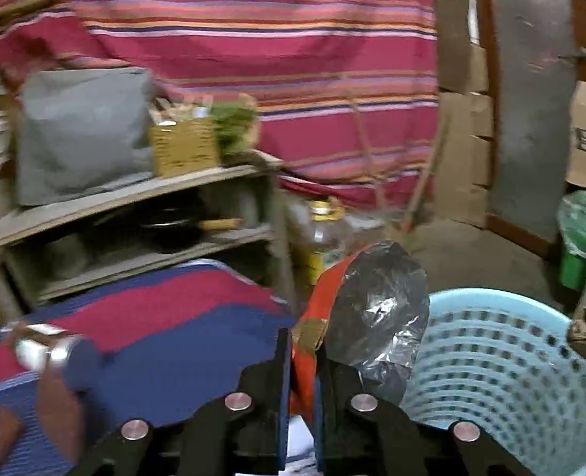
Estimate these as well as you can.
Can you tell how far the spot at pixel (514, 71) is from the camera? 111.8 cm
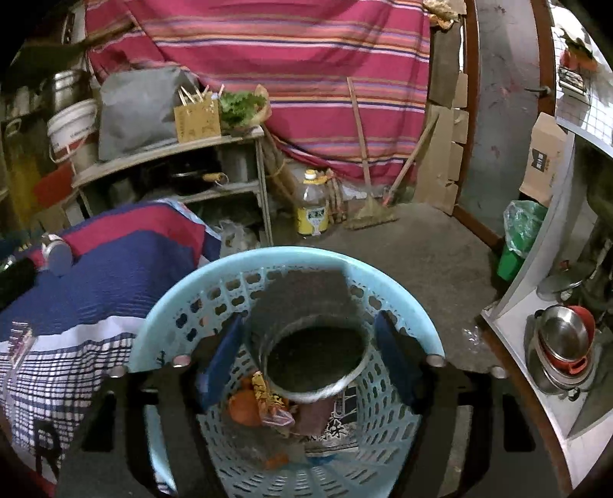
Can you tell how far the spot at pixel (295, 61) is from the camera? 84.3 cm
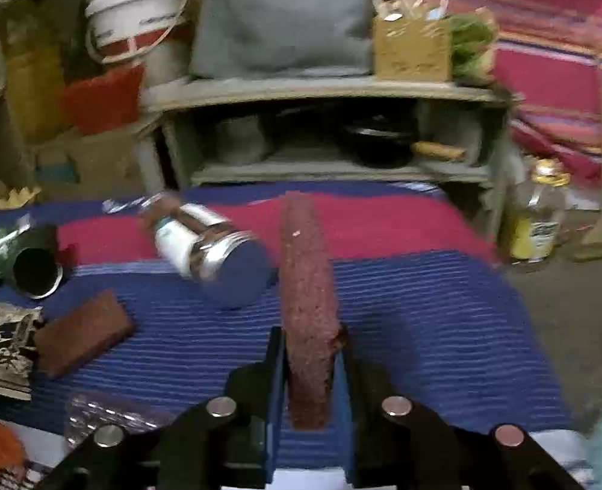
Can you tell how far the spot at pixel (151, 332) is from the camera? 26.7 cm
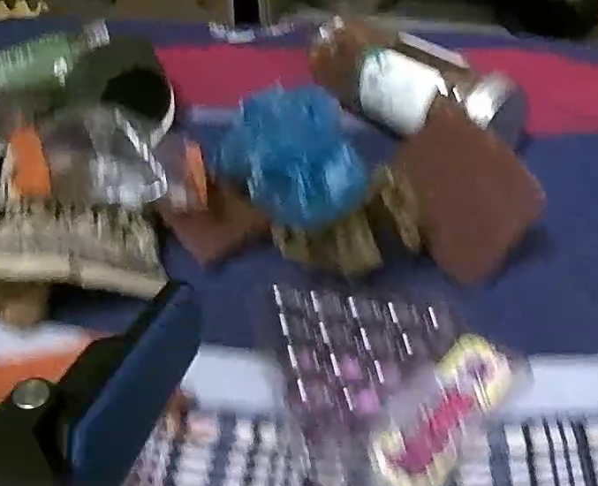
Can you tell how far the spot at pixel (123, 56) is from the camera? 32.4 cm
